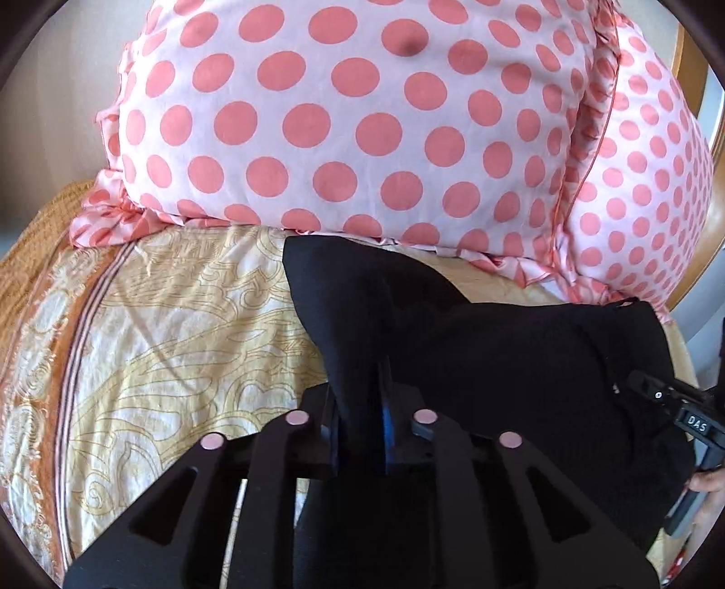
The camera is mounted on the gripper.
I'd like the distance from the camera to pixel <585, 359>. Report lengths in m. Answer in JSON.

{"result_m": 0.137}

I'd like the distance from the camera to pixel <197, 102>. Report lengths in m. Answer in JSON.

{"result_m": 0.120}

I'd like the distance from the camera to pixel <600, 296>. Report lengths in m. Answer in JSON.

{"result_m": 0.243}

